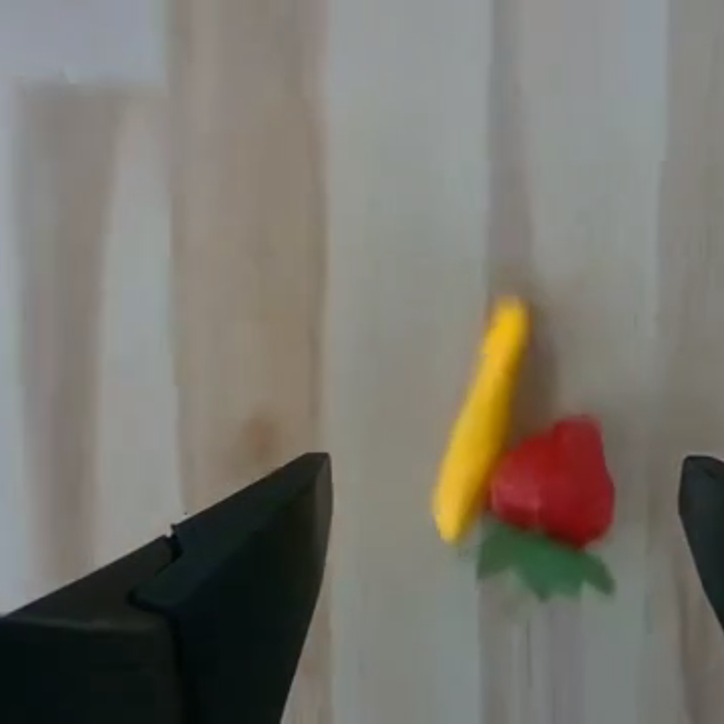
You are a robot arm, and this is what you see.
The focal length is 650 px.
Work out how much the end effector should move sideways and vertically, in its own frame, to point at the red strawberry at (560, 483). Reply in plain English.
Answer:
The alignment correction needed for the red strawberry at (560, 483) in gripper coordinates is 1.7 cm right and 2.8 cm down.
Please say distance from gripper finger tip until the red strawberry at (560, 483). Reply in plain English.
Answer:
The red strawberry at (560, 483) is located 5.8 cm from the end effector's fingertips.
